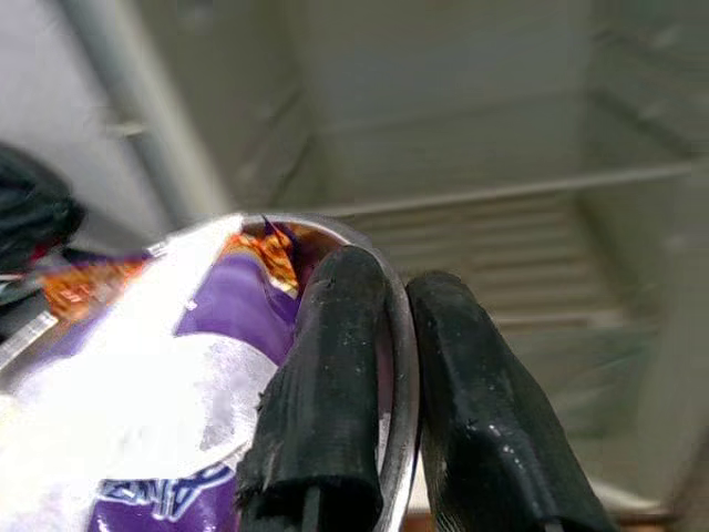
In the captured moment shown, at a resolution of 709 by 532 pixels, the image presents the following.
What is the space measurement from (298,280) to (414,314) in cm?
5.8

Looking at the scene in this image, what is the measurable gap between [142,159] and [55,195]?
637mm

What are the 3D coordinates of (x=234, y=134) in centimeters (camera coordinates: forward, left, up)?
(37.0, 9.9, 10.5)

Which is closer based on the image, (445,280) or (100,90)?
(445,280)

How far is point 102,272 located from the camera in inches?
6.10

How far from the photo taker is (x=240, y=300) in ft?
0.384

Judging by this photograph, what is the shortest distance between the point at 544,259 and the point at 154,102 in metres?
0.438

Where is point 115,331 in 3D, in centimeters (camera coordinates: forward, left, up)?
(12.2, 6.5, -1.9)

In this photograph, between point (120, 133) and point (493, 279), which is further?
point (493, 279)

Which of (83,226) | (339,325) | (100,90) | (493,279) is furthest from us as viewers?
(83,226)

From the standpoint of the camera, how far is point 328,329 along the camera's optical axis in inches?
2.65

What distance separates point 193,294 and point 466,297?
7.6cm

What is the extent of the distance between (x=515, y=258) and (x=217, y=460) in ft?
1.642

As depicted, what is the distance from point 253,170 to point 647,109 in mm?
386

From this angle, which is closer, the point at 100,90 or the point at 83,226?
the point at 100,90

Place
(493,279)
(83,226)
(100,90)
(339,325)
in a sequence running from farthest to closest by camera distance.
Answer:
(83,226)
(493,279)
(100,90)
(339,325)

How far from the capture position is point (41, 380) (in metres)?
0.115

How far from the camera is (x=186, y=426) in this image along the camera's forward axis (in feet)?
0.300

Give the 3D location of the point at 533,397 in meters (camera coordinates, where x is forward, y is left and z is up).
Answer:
(0.063, -0.025, -0.019)

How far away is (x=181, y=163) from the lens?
30.3cm

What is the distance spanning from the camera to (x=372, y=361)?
6.5cm

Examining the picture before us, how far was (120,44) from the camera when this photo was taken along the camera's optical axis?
0.255 m

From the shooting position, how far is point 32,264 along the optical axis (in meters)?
0.768
